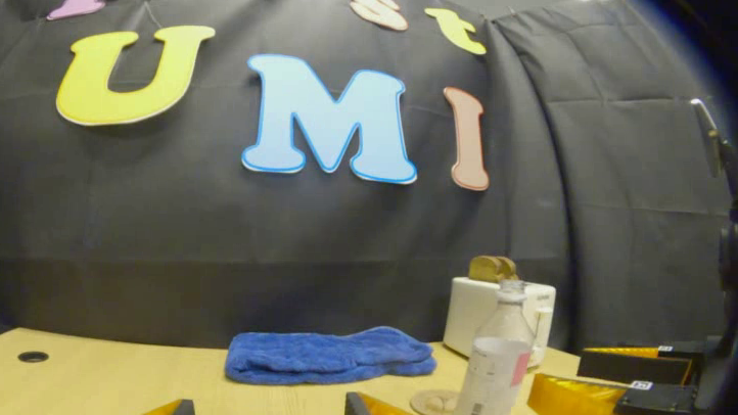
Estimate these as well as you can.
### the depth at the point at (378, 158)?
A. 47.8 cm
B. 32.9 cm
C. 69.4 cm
C

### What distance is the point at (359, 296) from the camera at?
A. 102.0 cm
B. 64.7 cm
B

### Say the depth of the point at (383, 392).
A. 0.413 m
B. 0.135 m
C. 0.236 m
A

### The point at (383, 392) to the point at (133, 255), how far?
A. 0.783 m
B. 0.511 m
B

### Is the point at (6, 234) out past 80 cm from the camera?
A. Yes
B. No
B

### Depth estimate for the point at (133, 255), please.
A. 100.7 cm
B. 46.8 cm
B

